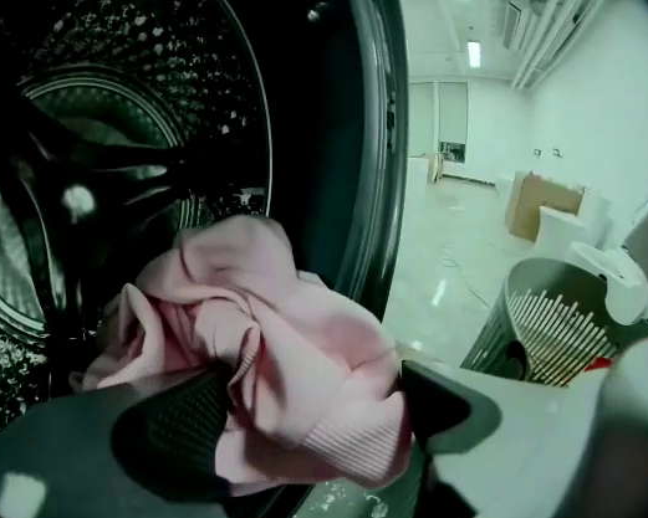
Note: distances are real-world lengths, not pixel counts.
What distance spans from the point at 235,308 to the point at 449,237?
6.180 feet

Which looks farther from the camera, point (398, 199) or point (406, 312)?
point (406, 312)

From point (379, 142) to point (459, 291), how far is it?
1.177 m

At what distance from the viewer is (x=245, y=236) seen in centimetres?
10.1

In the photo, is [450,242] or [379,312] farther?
[450,242]

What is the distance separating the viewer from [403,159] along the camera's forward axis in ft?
0.543

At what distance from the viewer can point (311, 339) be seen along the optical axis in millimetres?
76

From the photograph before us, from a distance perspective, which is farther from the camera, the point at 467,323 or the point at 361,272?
the point at 467,323

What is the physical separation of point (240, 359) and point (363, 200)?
4.51 inches

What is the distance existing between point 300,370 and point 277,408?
1.8 centimetres

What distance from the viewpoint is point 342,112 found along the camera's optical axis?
0.344 feet

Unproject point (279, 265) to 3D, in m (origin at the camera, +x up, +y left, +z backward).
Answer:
(-0.003, 0.024, -0.098)

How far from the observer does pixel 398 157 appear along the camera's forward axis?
16.2 centimetres

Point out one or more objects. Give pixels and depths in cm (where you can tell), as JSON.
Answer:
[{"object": "crumpled pink knitted garment", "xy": [263, 332], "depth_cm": 7.0}, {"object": "washing machine", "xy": [115, 123]}]

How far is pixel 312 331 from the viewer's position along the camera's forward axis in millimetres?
77

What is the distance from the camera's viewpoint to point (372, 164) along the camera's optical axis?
0.117 meters

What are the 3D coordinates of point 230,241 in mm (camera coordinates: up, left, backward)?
(10, 52, -99)

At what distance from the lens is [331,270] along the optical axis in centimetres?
13.3
